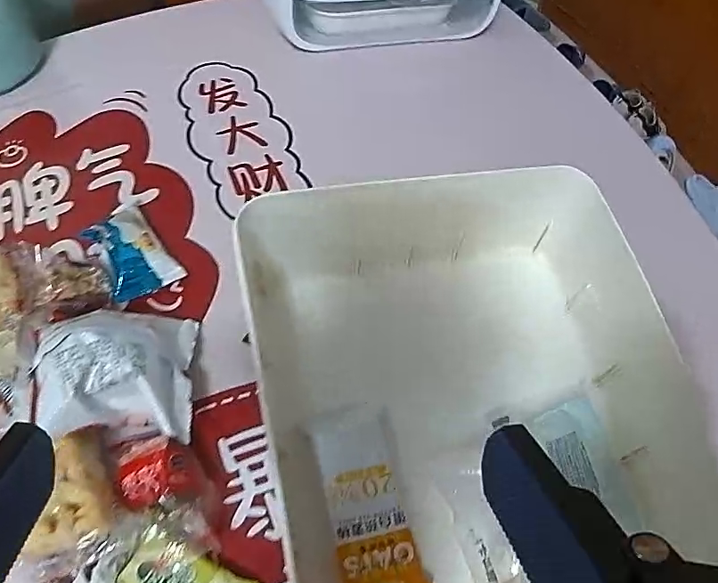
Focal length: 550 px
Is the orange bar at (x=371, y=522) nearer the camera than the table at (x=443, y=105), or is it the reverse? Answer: The orange bar
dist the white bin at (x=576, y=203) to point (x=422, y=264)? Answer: 0.123 m
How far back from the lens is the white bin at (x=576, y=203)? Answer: 0.371 m
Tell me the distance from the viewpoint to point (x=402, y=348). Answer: 0.371 m
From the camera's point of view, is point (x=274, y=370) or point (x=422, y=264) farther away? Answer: Point (x=422, y=264)
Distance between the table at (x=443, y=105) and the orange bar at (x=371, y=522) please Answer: 0.388 m
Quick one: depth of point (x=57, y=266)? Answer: 0.331 m
